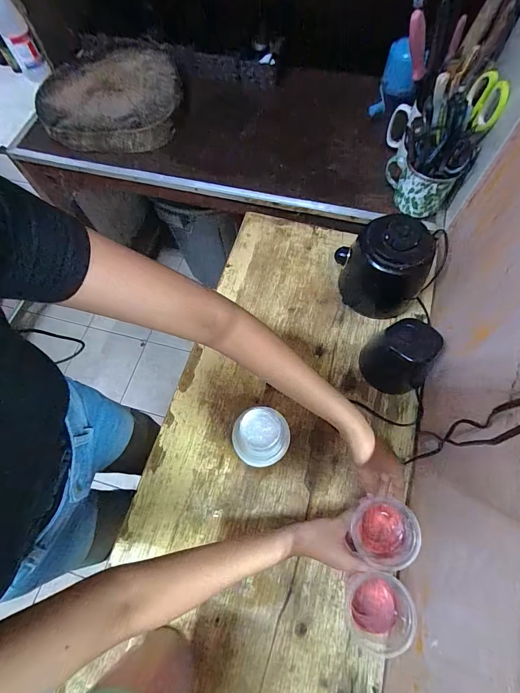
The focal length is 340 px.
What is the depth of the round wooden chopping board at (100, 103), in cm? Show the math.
Endpoints: (35, 96), (183, 96)
True size ≈ 36.5 cm
Size in the image = 183 − 35 = 148 px
Distance = focal length × true size ÷ size in the image = 340 × 36.5 ÷ 148 = 83.9 cm
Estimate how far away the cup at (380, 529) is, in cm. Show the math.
Endpoints: (385, 497), (385, 571)
True size ≈ 10.7 cm
Size in the image = 571 − 497 = 74 px
Distance = focal length × true size ÷ size in the image = 340 × 10.7 ÷ 74 = 49.2 cm
